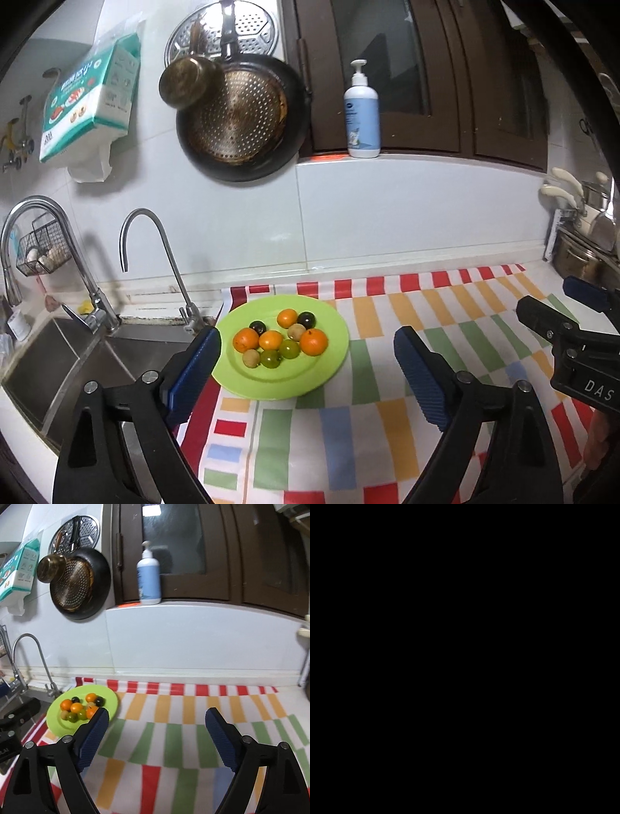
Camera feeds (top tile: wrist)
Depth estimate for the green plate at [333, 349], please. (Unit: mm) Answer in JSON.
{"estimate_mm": 323}
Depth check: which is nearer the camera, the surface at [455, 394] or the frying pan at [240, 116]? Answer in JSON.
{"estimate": "surface at [455, 394]"}
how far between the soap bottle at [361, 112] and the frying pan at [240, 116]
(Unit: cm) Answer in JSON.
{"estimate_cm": 19.9}
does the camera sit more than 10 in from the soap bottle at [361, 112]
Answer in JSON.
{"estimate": true}
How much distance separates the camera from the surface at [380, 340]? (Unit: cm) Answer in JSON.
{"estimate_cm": 34.6}
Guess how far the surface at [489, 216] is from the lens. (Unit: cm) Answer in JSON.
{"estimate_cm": 42.1}
